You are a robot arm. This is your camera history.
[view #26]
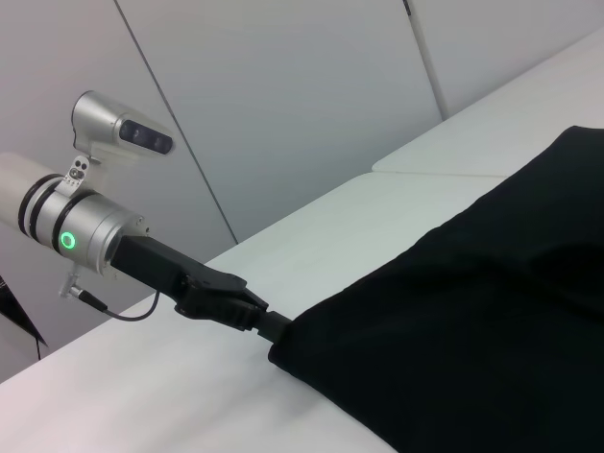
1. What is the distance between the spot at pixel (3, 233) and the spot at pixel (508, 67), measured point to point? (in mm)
roughly 836 millimetres
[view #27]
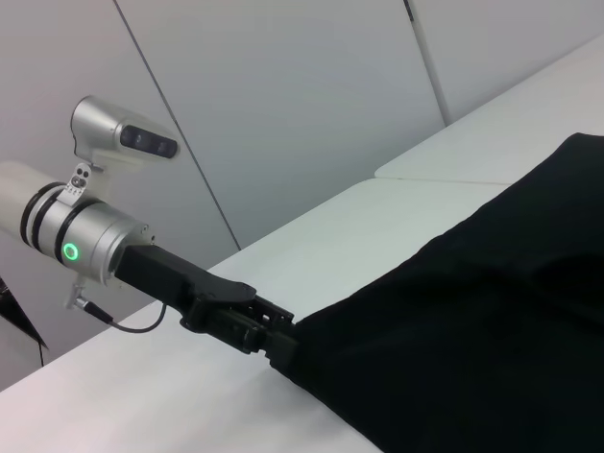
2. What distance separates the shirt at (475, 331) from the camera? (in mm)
roughly 393 millimetres
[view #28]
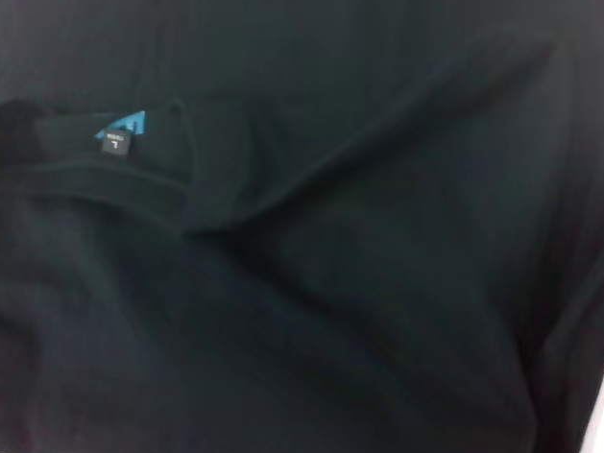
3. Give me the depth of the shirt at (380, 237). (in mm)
roughly 258 millimetres
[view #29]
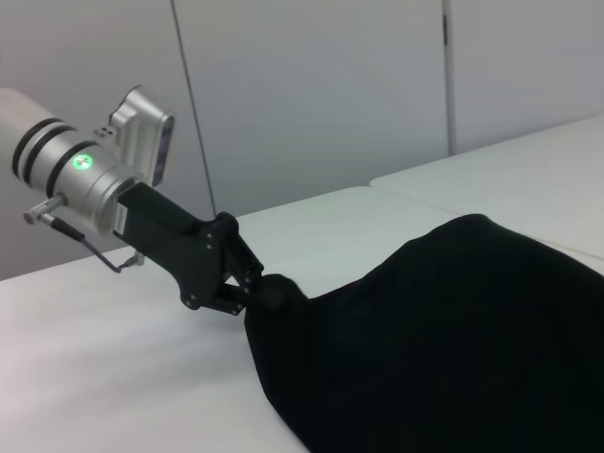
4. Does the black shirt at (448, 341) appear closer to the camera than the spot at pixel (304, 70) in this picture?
yes
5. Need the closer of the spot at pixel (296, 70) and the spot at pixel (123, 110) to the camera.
the spot at pixel (123, 110)
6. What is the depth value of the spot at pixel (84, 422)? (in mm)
roughly 395 millimetres
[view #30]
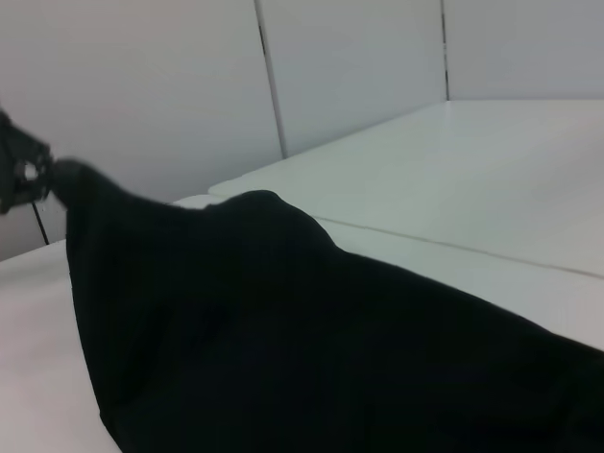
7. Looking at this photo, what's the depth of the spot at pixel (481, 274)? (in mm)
roughly 453 millimetres
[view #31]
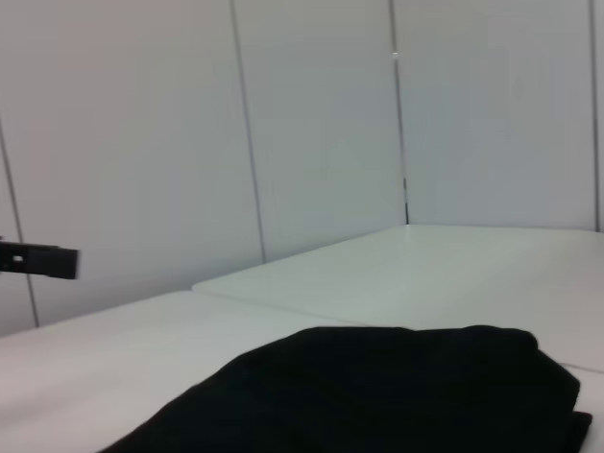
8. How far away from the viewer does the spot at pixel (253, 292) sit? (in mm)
roughly 864 millimetres
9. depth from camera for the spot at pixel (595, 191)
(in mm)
roughly 1014 millimetres
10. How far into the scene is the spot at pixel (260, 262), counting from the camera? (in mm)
roughly 1077 millimetres
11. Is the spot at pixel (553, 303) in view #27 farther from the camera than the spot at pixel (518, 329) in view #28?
yes
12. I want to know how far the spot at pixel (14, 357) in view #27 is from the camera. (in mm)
roughly 1481 millimetres
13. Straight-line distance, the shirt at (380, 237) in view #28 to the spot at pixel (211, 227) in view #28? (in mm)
roughly 85 millimetres
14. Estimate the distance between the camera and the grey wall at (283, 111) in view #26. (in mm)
roughly 864 millimetres
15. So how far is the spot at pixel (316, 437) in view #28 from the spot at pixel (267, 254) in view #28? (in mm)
roughly 85 millimetres
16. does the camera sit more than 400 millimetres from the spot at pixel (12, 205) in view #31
yes
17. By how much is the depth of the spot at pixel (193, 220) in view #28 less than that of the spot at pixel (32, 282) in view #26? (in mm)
562 millimetres
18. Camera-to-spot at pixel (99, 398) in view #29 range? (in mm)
roughly 420 millimetres
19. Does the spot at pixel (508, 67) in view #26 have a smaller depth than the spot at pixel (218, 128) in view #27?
no
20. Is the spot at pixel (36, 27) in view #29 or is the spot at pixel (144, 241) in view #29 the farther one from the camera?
the spot at pixel (36, 27) in view #29
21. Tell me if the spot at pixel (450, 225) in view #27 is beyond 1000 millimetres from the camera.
no
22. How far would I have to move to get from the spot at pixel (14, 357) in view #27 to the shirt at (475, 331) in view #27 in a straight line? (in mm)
roughly 1397 millimetres
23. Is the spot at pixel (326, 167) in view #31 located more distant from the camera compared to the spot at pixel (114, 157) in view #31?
yes
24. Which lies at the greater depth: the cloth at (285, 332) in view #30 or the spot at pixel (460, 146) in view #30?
the spot at pixel (460, 146) in view #30
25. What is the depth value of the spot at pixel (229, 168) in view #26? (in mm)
roughly 852 millimetres
